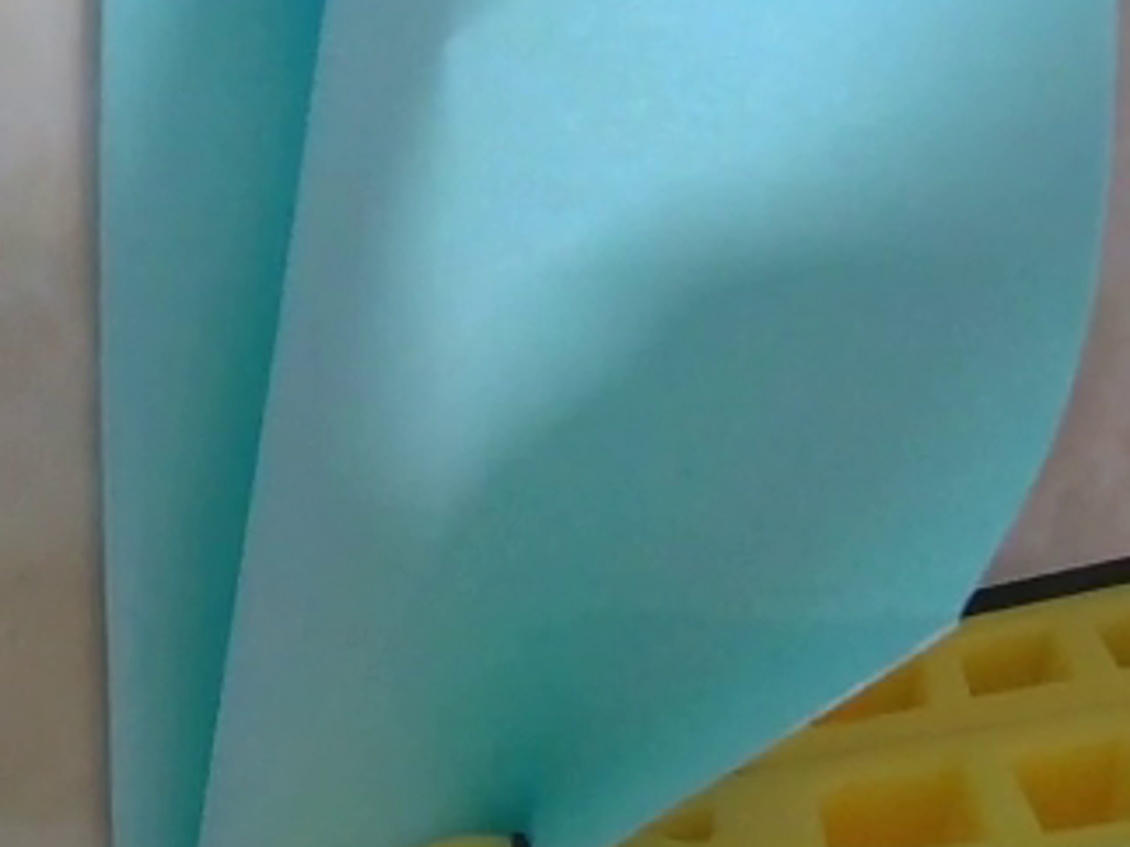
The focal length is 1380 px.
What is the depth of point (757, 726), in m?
0.081
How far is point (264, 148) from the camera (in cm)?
8.1
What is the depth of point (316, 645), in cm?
8.0
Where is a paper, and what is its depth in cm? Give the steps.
Pixel: (694, 190)
Edges: (106, 262), (1093, 262)
Apparent size = 1093 - 106 = 987 px
Actual size: about 5.5 cm
Depth = focal length * actual size / apparent size = 1380 * 5.5 / 987 = 7.7 cm
